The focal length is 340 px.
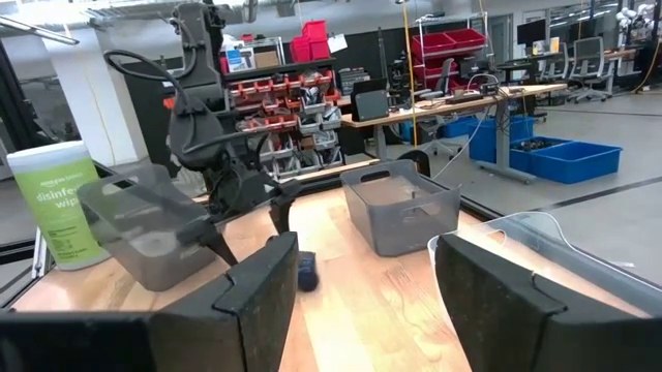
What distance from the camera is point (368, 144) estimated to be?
11.326 ft

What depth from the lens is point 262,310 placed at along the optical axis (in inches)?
2.76

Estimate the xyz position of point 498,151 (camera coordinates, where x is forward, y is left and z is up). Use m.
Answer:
(2.864, -1.416, 0.314)

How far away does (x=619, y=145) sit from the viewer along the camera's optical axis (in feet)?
10.390

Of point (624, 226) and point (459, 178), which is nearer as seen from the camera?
point (624, 226)

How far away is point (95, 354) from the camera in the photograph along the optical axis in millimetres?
35

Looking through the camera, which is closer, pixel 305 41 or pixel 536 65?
pixel 305 41

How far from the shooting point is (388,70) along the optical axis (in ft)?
12.266

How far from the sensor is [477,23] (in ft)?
13.418

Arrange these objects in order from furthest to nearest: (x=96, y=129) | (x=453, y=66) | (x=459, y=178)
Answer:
1. (x=96, y=129)
2. (x=453, y=66)
3. (x=459, y=178)

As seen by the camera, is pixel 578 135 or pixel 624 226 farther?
pixel 578 135

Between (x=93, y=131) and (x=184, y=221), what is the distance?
436.5cm

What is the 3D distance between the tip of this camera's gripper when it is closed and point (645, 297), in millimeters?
357

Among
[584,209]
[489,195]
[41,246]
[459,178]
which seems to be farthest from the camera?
[459,178]

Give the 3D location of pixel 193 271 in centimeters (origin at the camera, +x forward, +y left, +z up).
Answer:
(49.8, 20.7, -12.4)

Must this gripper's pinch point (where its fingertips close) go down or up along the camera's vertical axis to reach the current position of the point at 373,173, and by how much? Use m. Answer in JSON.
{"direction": "up", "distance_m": 0.047}

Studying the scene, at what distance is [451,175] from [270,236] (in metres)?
2.830

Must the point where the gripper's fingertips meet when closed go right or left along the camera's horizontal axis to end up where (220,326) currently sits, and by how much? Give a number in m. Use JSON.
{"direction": "left", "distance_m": 0.029}

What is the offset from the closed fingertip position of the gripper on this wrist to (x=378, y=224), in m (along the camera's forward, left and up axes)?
(0.340, -0.050, -0.031)

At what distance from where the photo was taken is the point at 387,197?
628mm

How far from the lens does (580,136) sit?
357.3cm

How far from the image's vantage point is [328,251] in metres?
0.514

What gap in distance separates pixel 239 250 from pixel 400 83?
3.241 meters

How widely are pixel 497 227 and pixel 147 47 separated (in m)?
4.353

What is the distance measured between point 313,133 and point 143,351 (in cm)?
231.1

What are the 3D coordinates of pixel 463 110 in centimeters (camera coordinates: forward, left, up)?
(242.0, -94.8, 56.4)

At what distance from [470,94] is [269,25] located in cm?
258.9
